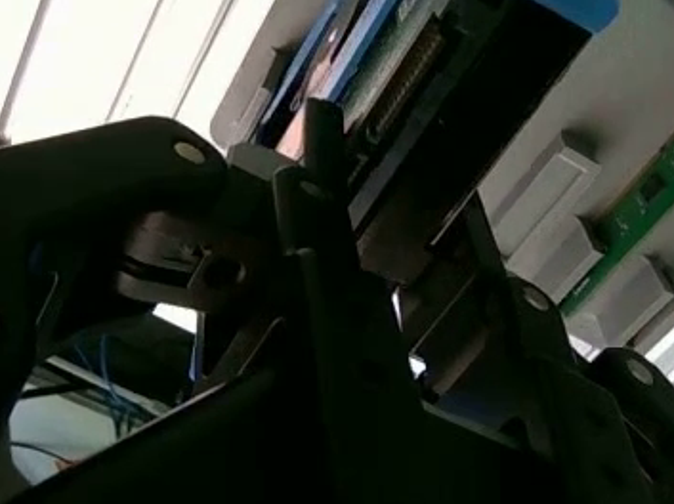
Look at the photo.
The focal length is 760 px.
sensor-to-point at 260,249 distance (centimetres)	11.3
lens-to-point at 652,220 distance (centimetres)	28.8
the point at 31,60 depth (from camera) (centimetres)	29.8
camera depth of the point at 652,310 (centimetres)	30.9
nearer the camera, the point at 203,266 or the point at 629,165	point at 203,266
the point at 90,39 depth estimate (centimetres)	29.2
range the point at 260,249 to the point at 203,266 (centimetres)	0.9
